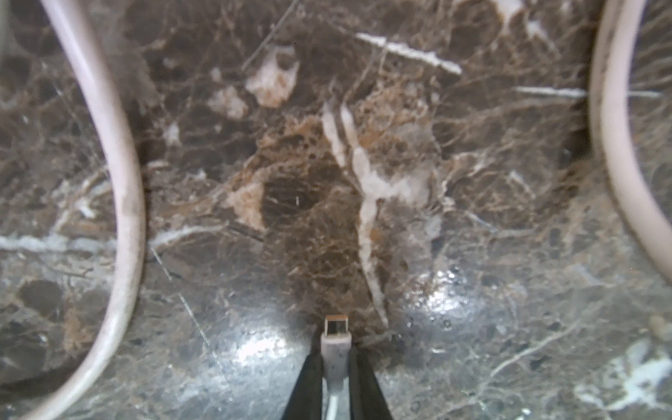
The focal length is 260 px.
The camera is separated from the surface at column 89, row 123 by 80 mm.
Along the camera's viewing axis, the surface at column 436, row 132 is 78 mm out.
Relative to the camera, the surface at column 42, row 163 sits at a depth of 83 mm.
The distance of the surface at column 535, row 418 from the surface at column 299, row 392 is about 96 mm.
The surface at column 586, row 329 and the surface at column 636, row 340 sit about 18 mm from each other.
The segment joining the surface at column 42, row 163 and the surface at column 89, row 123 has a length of 21 mm.
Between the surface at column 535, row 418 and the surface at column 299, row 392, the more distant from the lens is the surface at column 535, row 418.
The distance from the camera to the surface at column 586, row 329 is 90 mm.
